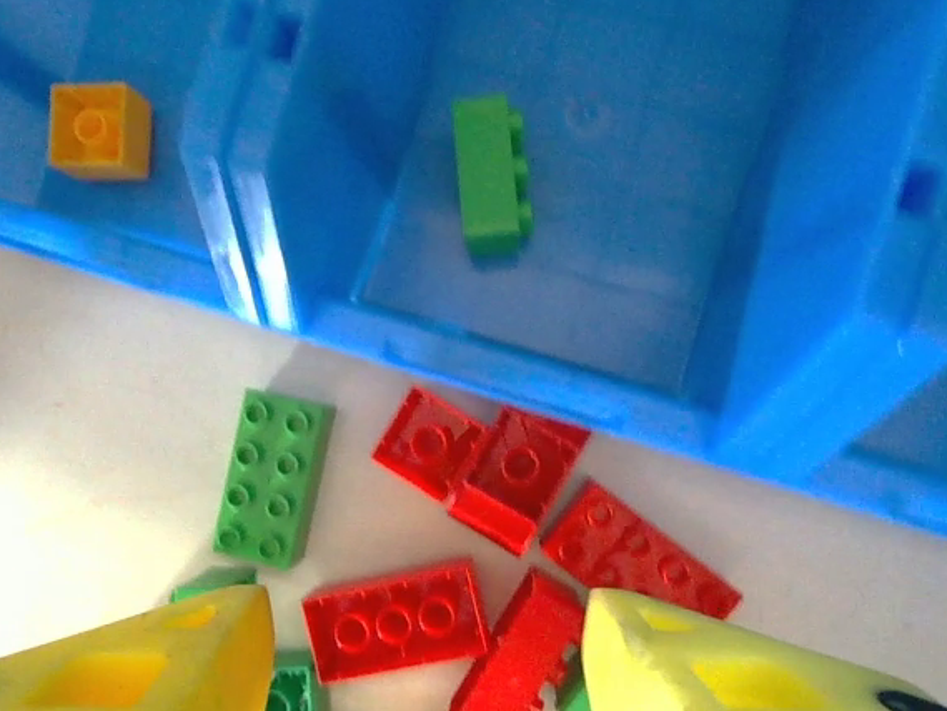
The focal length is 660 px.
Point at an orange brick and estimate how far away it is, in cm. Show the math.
Pixel: (99, 129)
Edges: (100, 84), (100, 180)
Size in pixels = 180 - 84 = 96 px
Actual size ~ 3.6 cm
Distance = focal length * actual size / size in pixels = 660 * 3.6 / 96 = 24.8 cm
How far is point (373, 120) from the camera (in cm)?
21.5
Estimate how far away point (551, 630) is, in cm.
21.9
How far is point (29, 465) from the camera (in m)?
0.280
